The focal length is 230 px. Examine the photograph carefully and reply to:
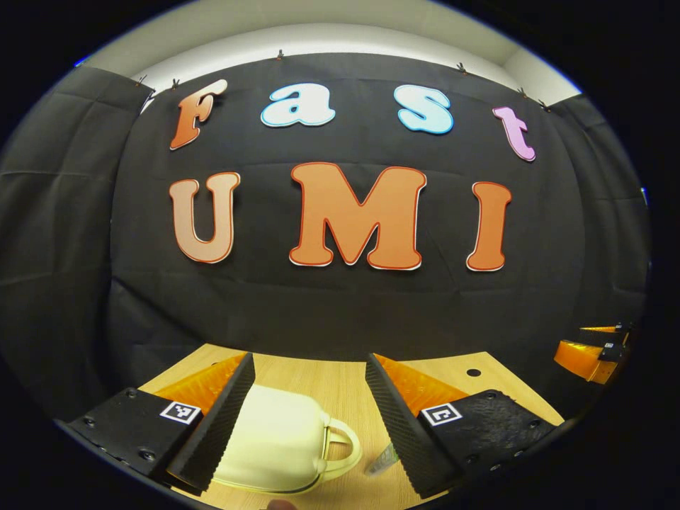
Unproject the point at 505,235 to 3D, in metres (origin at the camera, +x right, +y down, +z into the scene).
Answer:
(0.510, -0.069, 0.557)

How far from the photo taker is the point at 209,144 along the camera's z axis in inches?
23.63

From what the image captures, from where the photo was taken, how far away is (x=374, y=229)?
620mm

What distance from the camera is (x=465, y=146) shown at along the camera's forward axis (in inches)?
21.29

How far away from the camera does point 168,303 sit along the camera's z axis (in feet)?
2.296

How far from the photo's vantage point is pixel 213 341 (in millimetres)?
729

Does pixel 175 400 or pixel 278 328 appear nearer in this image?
pixel 175 400

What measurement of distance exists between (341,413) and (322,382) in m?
0.174

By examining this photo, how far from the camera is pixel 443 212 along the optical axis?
604 millimetres

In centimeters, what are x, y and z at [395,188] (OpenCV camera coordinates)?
(15.9, -21.0, 59.5)

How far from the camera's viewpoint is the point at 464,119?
1.706ft

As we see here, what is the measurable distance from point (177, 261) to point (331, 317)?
1.972 feet

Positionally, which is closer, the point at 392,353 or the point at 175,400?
the point at 175,400

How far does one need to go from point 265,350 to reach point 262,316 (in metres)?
0.168

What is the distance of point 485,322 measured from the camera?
63.4 cm

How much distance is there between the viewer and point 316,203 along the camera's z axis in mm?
608

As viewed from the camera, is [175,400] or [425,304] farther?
[425,304]

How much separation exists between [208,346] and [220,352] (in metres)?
0.077

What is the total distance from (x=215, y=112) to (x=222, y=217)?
47.1cm

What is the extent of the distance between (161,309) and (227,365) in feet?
2.972

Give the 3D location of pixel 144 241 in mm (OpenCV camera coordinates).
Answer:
(-782, -70, 660)
